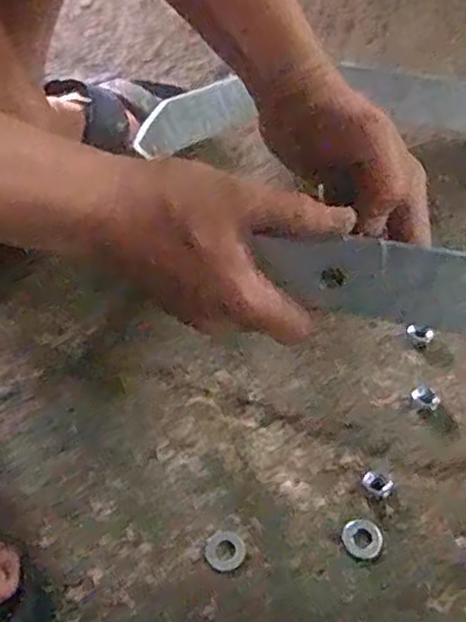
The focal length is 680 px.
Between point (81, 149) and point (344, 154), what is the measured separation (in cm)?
14.1

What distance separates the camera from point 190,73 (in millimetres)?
754

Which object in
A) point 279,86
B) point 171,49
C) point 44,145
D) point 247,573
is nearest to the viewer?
point 44,145

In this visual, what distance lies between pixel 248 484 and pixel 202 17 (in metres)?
0.29

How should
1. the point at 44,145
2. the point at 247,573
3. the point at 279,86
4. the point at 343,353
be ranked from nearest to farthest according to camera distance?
the point at 44,145 < the point at 279,86 < the point at 247,573 < the point at 343,353

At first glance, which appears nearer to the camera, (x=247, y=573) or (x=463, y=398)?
(x=247, y=573)

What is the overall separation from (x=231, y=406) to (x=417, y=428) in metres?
0.14

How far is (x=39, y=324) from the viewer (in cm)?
54.0

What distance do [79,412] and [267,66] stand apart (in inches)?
10.74

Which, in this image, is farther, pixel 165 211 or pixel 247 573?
pixel 247 573

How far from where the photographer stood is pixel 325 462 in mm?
470

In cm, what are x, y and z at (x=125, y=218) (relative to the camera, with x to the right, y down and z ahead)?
(-5.2, -4.4, 33.4)

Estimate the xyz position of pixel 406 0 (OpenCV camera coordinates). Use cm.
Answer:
(22.1, -39.3, 86.7)

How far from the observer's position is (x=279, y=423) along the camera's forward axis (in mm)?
491

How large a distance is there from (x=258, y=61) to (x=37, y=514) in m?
0.32

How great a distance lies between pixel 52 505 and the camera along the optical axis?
1.489ft

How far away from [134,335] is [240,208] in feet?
0.71

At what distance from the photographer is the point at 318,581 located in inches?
16.60

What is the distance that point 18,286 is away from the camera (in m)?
0.57

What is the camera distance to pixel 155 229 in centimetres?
33.6

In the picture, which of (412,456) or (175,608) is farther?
(412,456)

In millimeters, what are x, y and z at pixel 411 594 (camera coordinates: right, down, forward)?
(112, 179, 416)

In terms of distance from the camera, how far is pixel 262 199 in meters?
0.35
